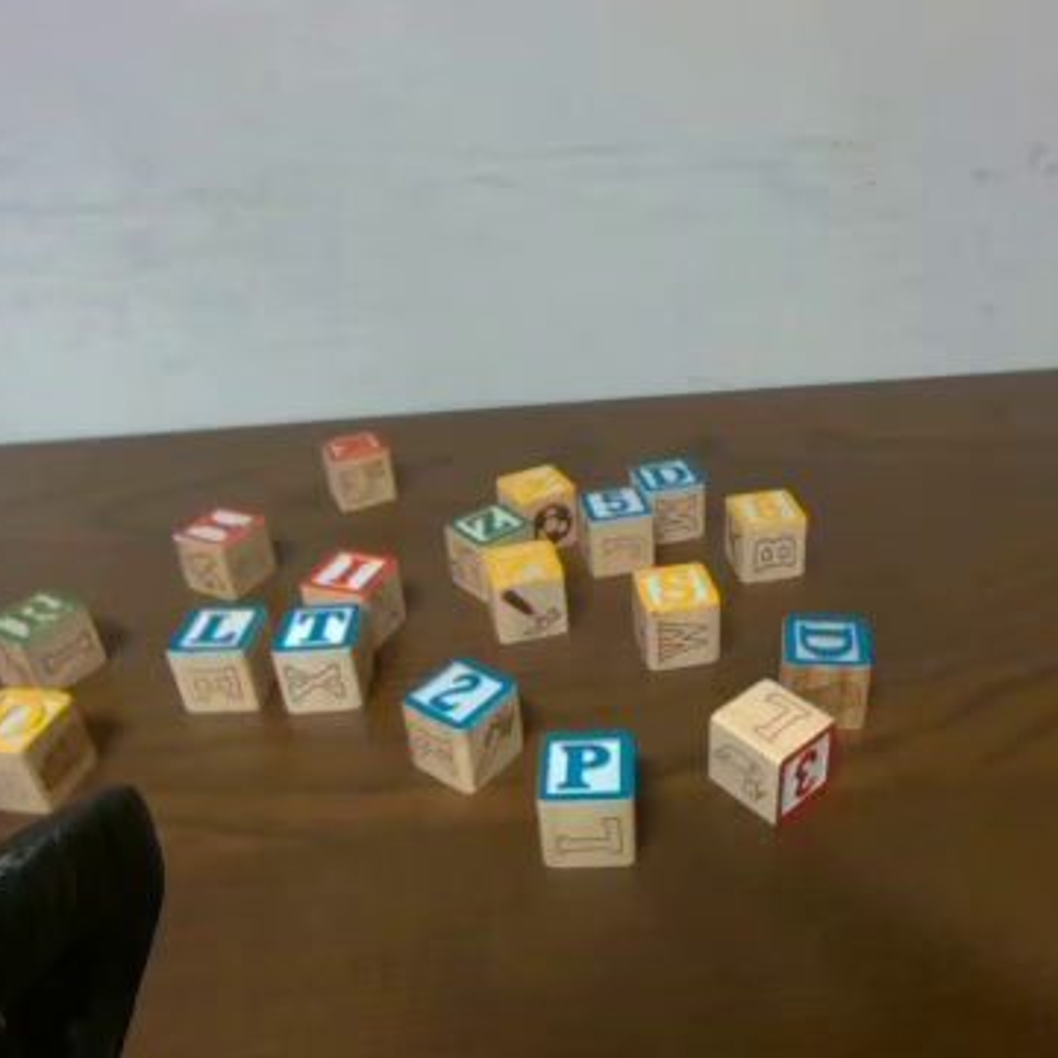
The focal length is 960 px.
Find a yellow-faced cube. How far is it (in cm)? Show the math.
Pixel: (677, 592)
Edge pixels: (671, 568), (683, 664)
Size in the image = √((683 - 671)² + (664 - 568)²) = 97 px
True size ≈ 3.9 cm
Distance from the camera = focal length · true size / size in the image = 960 · 3.9 / 97 = 38.6 cm
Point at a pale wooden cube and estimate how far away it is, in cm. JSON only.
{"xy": [24, 753], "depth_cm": 31.3}
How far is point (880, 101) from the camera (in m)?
0.555
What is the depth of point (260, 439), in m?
0.591
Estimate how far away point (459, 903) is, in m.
0.292
